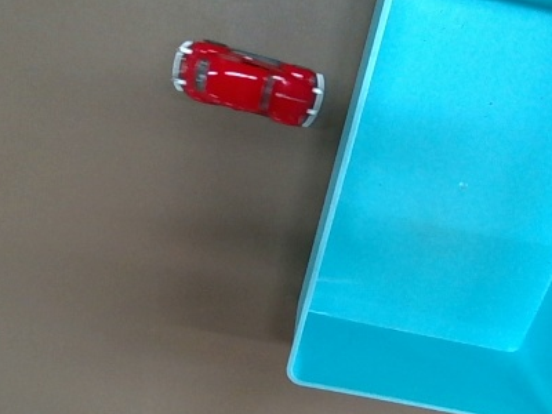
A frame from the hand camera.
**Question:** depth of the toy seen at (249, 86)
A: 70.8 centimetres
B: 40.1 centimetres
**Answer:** B: 40.1 centimetres

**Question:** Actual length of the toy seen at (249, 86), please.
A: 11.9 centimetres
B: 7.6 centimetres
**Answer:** A: 11.9 centimetres

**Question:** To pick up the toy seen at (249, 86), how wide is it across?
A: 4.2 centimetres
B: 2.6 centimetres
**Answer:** A: 4.2 centimetres

